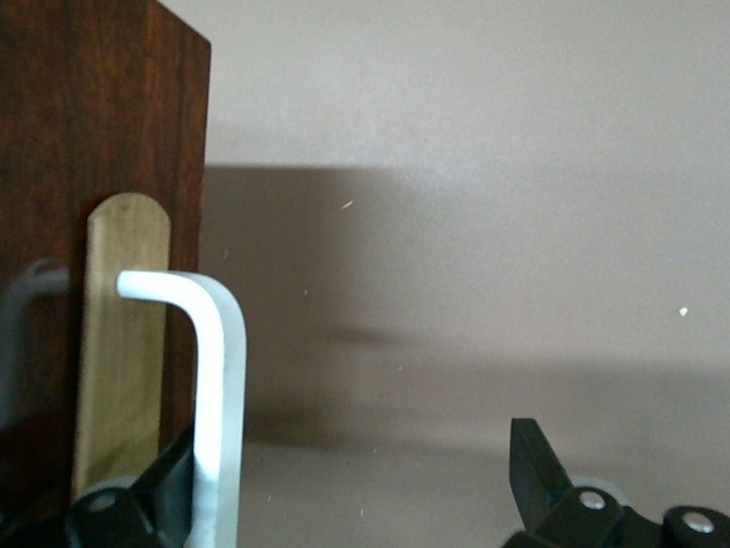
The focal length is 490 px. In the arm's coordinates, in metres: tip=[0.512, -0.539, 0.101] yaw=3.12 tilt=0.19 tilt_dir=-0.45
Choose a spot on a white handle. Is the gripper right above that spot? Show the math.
White handle: pixel (209, 302)
Going straight down, the gripper lands at: (416, 358)
Offset right in the image ≈ -0.031 m
Offset up in the image ≈ 0.050 m
Image right, in the arm's axes = (cos(yaw), sin(yaw)) = (cos(3.12), sin(3.12)) = (-1.000, 0.022)
Image up, in the arm's axes = (-sin(yaw), cos(yaw)) = (-0.022, -1.000)
Move = offset right × image right + offset up × image up = -0.031 × (-1.000, 0.022) + 0.050 × (-0.022, -1.000) = (0.030, -0.051) m
Target = tip + move = (0.512, -0.539) + (0.030, -0.051) = (0.542, -0.590) m
Distance to move = √(0.030² + (-0.051)²) = 0.059 m
Lined up (within 0.02 m)? 0.059 ≥ 0.02, so no
